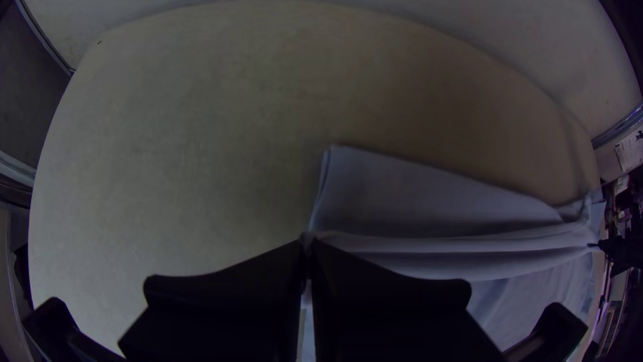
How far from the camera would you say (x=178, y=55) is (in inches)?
6.58

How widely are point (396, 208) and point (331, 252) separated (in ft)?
0.246

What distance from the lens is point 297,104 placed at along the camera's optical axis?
0.527ft

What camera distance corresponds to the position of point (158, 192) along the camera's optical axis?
0.135 metres

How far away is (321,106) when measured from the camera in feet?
0.532

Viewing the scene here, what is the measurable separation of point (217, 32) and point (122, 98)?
11.1 centimetres

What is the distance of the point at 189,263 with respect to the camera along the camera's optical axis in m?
0.126

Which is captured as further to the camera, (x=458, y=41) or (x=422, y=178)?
(x=458, y=41)

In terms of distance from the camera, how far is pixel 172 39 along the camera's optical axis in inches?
6.80

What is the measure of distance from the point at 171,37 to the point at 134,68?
50 mm

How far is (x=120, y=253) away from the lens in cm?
12.2

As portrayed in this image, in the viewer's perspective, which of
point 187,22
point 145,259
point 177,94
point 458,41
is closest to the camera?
point 145,259

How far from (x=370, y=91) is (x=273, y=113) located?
80 millimetres

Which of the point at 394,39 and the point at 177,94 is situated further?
the point at 394,39

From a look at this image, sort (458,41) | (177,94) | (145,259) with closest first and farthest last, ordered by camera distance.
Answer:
(145,259) → (177,94) → (458,41)

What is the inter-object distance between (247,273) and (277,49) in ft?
0.597

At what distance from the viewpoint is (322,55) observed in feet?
0.582

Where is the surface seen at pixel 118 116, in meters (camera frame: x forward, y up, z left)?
(0.148, 0.059, 0.166)

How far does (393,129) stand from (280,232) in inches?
4.37

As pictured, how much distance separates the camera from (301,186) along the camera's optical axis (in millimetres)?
145

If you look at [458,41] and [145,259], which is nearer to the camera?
[145,259]

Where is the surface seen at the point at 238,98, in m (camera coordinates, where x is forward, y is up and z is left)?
(0.158, 0.063, 0.051)

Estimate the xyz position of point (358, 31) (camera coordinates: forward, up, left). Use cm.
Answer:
(19.4, 15.5, -5.2)
